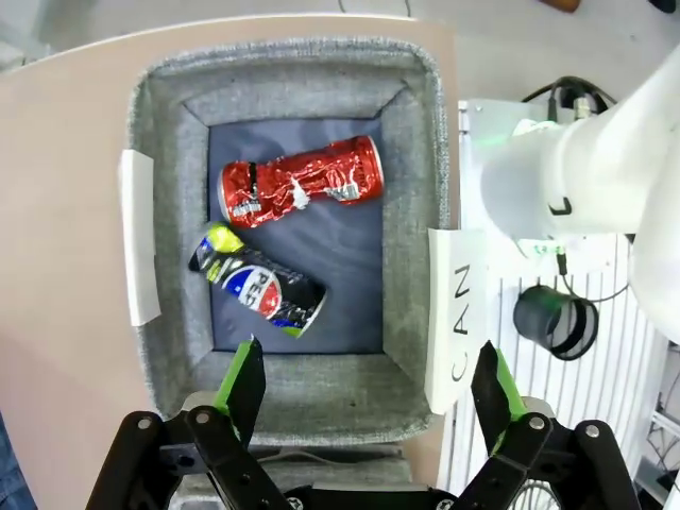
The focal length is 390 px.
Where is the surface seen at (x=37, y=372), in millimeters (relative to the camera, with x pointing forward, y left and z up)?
(355, 373, -137)

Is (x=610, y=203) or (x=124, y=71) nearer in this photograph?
(x=610, y=203)

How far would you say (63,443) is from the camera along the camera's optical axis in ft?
1.195

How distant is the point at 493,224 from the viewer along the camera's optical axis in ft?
1.583

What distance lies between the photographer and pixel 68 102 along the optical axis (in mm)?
328

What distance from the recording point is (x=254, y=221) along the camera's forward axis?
0.302m

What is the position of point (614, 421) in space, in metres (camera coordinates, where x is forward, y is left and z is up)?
(0.524, -0.491, -0.287)

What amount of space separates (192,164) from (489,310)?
41.4cm

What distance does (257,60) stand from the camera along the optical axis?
245mm

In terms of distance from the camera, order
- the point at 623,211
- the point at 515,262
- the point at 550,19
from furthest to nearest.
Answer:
the point at 550,19
the point at 515,262
the point at 623,211

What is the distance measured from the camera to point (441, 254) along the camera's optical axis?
243 mm

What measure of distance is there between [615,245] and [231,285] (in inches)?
22.20

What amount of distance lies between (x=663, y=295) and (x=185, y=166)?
1.191 ft

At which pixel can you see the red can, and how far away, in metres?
[300, 183], 0.295 metres

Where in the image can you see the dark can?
(258, 289)

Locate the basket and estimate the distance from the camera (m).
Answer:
(409,138), 0.310 m

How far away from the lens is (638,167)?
216 mm

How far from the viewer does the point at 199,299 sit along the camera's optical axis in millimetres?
336

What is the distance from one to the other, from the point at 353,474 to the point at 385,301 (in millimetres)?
159

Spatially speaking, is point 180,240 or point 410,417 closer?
point 410,417
